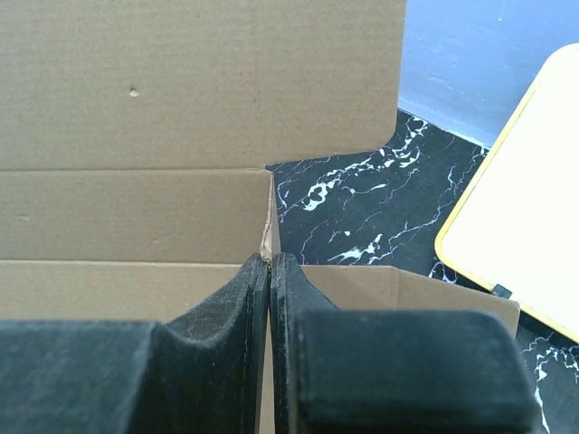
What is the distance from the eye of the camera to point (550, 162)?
28.9 cm

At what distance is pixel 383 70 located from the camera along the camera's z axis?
5.72 inches

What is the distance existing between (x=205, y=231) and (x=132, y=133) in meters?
0.06

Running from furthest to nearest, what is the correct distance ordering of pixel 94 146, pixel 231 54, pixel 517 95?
pixel 517 95 > pixel 94 146 > pixel 231 54

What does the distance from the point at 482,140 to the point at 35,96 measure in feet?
1.46

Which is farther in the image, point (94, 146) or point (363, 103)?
point (94, 146)

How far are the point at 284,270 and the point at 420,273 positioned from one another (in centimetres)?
27.2

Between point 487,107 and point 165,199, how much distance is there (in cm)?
39.4

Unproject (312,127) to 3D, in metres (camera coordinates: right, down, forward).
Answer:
(0.010, -0.041, 0.158)

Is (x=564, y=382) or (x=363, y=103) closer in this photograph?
(x=363, y=103)

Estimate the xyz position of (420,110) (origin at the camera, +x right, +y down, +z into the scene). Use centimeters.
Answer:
(17.3, -14.6, 47.2)

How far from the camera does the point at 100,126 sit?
167mm

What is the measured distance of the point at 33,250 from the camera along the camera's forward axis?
20.8 centimetres

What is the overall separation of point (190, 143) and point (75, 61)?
0.06 m

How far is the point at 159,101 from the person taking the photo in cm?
15.9

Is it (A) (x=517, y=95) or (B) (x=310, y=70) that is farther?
(A) (x=517, y=95)

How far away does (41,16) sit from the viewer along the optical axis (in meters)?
0.15

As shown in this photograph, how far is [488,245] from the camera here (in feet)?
1.01

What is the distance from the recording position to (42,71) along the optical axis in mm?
158

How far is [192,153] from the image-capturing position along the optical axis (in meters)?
0.17

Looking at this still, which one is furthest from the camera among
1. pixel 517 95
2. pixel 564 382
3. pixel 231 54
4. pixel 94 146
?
pixel 517 95

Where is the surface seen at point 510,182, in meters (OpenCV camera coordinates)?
(0.189, -0.033, 0.303)

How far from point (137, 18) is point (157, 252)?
0.12 metres
